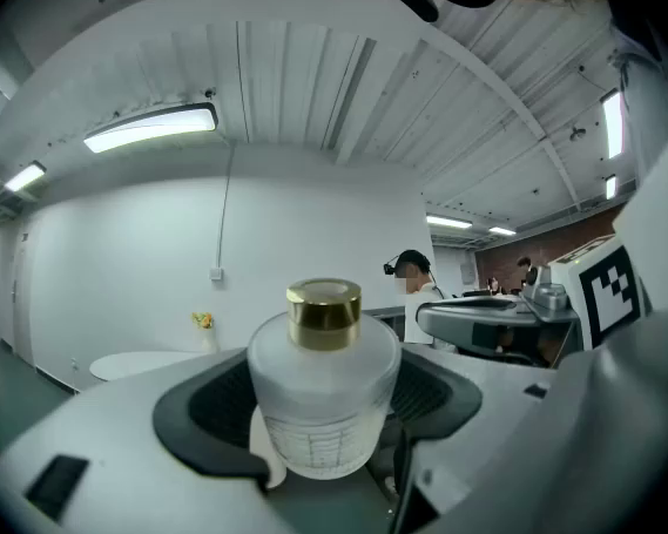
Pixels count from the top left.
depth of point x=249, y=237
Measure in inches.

49.8 in.

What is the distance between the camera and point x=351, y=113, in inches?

46.9 in.

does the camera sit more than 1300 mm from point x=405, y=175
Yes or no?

Yes.

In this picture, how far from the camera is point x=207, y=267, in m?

1.146 m.

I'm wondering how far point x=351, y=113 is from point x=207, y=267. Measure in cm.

169.5 cm.

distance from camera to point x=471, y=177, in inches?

81.6 in.

